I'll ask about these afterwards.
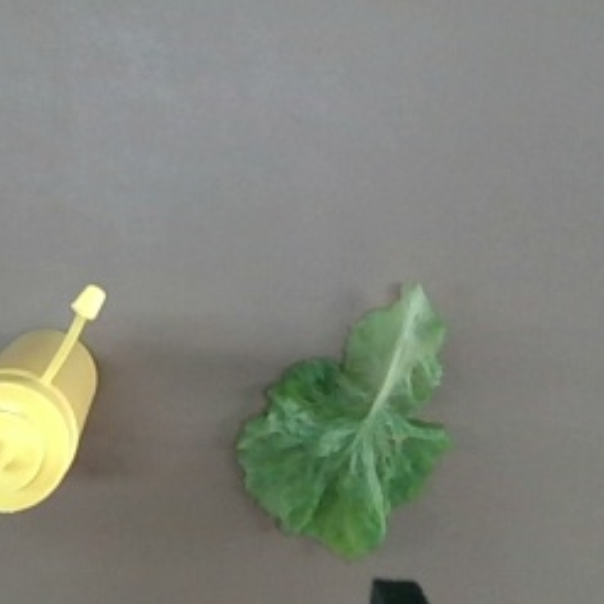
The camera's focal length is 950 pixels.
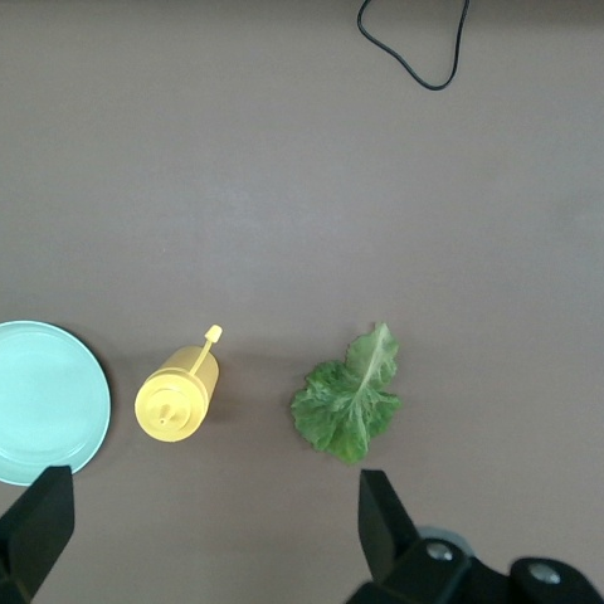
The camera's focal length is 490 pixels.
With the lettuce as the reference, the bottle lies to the left in the picture.
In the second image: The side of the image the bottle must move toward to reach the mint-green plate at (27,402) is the left.
